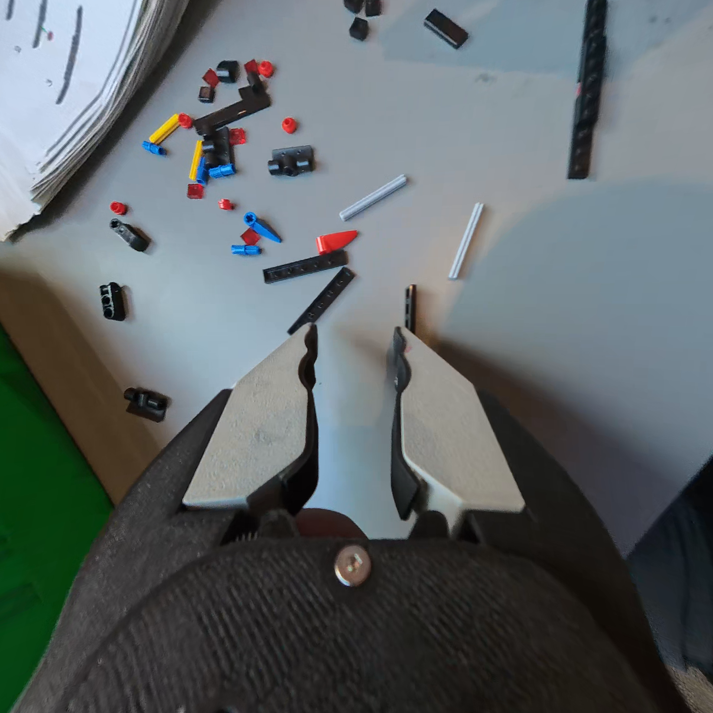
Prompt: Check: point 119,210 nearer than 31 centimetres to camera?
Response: yes

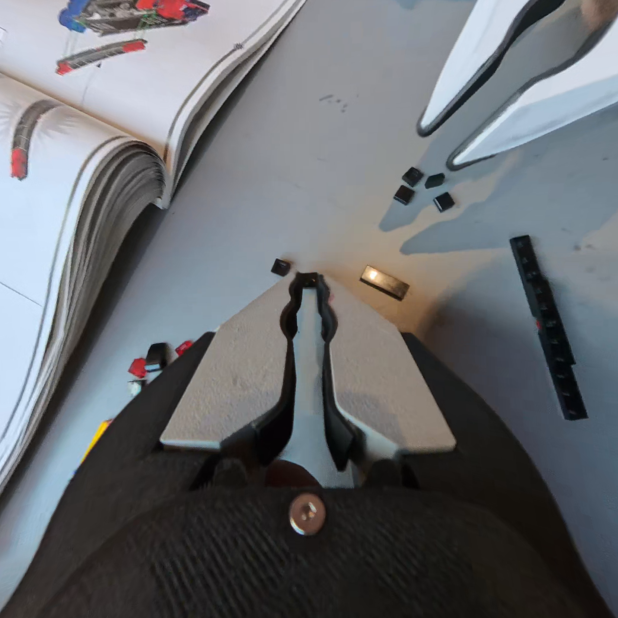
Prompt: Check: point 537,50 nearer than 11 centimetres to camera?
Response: no

